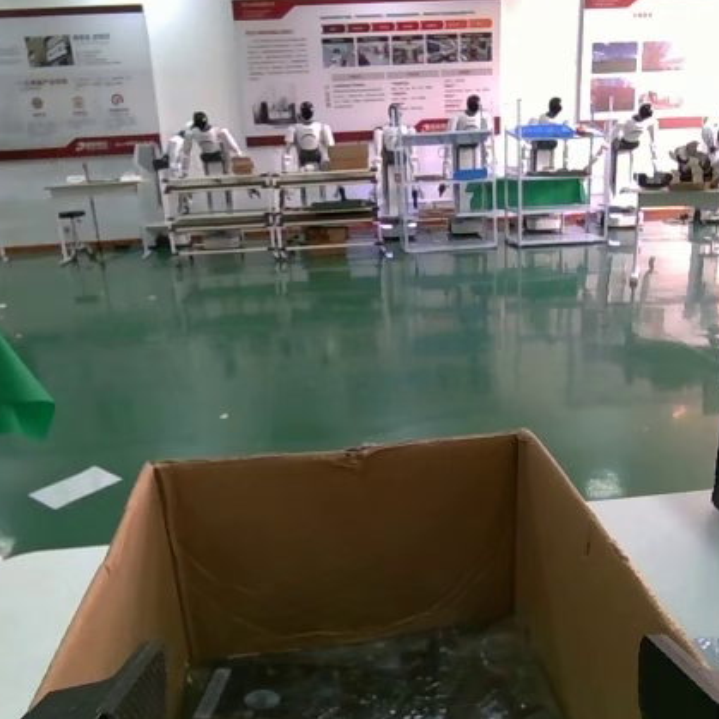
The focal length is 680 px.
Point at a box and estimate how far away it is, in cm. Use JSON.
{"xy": [237, 556], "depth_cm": 44.1}
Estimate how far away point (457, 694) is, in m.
0.40
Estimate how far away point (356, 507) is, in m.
0.44
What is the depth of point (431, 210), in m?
6.21
